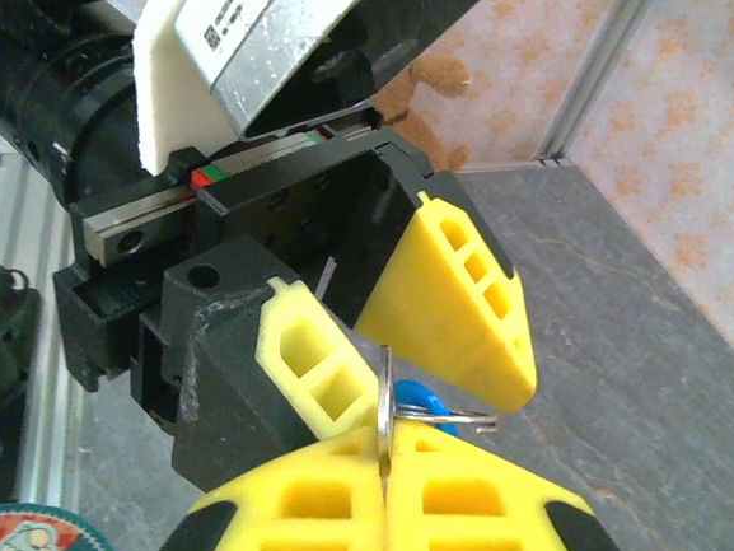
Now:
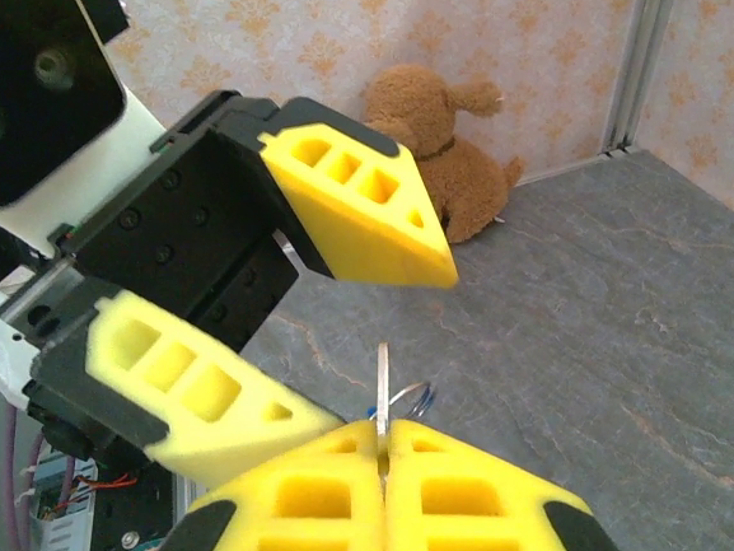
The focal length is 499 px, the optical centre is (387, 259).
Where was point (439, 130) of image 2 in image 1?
[396, 98]
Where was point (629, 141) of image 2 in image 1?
[562, 154]
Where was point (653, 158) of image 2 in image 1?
[581, 175]
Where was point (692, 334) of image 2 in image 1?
[592, 351]
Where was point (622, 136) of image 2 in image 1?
[558, 148]
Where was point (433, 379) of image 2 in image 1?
hidden
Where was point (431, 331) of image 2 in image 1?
hidden
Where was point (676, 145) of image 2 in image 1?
[604, 168]
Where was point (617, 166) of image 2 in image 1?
[549, 175]
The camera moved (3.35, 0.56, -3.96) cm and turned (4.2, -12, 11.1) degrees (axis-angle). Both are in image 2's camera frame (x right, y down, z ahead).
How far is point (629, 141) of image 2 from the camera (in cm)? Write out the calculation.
Match in image 1: (562, 154)
Lens distortion: small
With the camera's turn undone = (562, 154) rotated by (-4.2, 12, -11.1) degrees = (663, 138)
Disparity in x = 663 - 629 = 34 px
Pixels from centre = 663 - 387 = 276 px
Depth = (focal length * move right - pixels from centre * move ahead) / disparity = (499 * 3.35 - 276 * (-3.96)) / 34 = (1671.65 - (-1092.96)) / 34 = 2764.61 / 34 = 81.3 cm
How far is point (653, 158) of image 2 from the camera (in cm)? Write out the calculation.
Match in image 1: (581, 175)
Lens distortion: small
With the camera's turn undone = (581, 175) rotated by (-4.2, 12, -11.1) degrees = (691, 155)
Disparity in x = 691 - 653 = 38 px
Pixels from centre = 691 - 387 = 304 px
Depth = (focal length * move right - pixels from centre * move ahead) / disparity = (499 * 3.35 - 304 * (-3.96)) / 38 = (1671.65 - (-1203.84)) / 38 = 2875.49 / 38 = 75.7 cm
